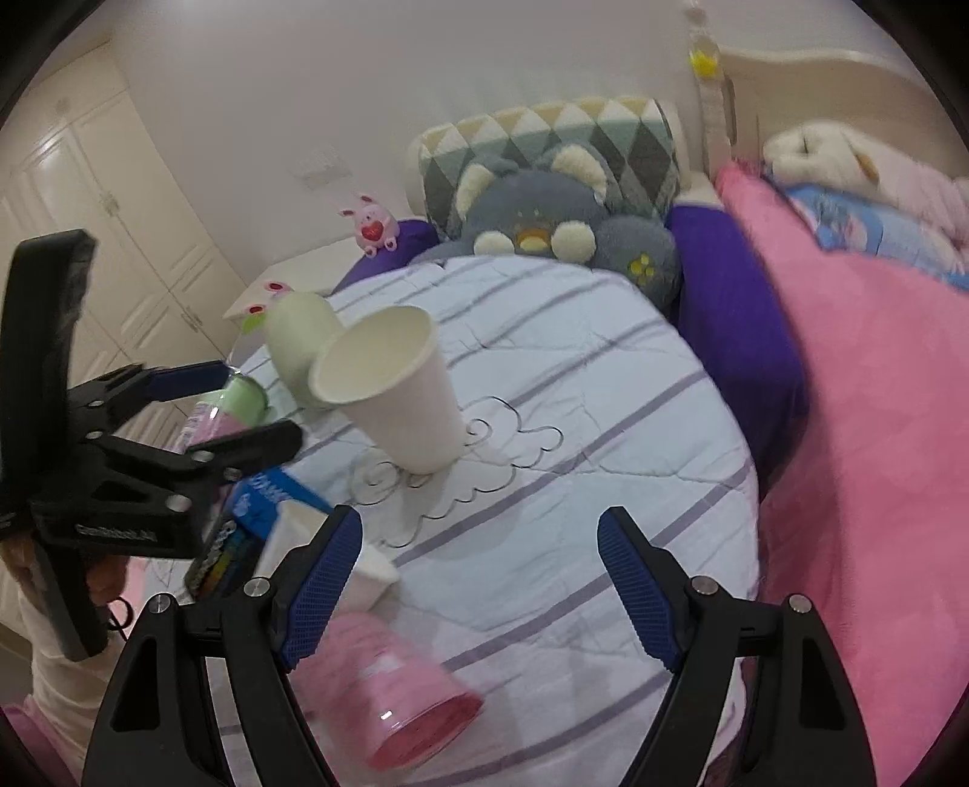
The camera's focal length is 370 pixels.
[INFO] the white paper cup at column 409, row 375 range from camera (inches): 6.3
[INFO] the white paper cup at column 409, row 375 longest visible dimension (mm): 88
